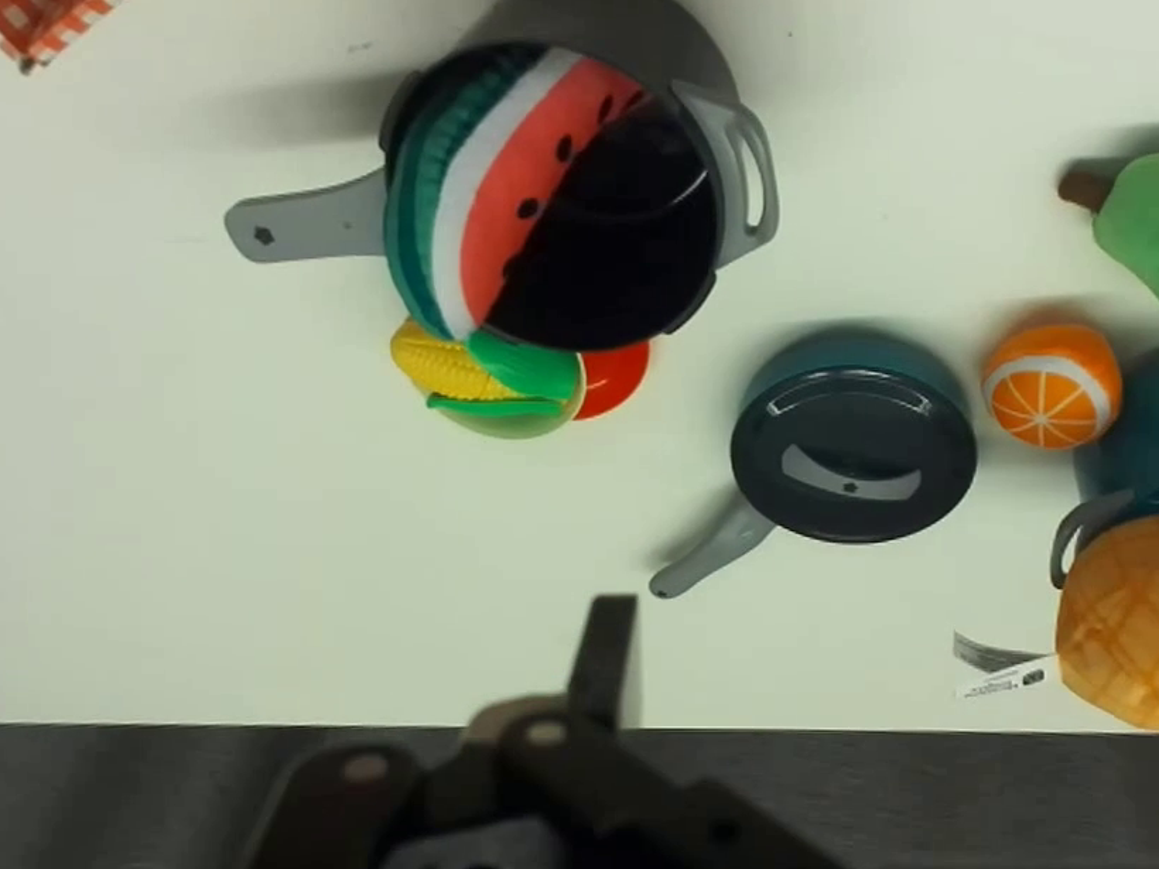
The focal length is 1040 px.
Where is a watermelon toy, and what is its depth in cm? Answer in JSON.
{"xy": [496, 137], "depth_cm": 32.0}
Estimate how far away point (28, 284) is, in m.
0.491
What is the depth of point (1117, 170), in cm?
40.1
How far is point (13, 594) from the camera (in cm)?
67.6
